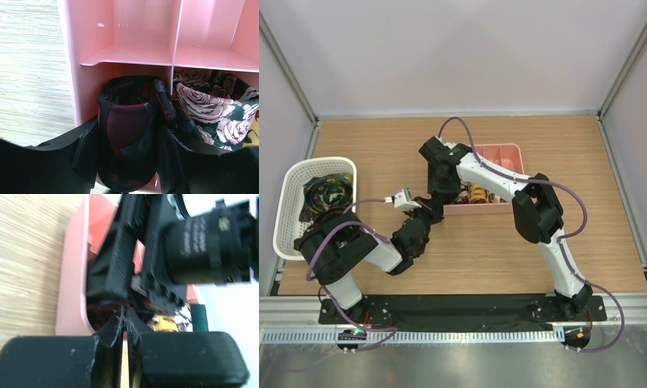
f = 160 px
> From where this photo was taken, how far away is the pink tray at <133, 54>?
It's roughly 0.117 m from the lens.
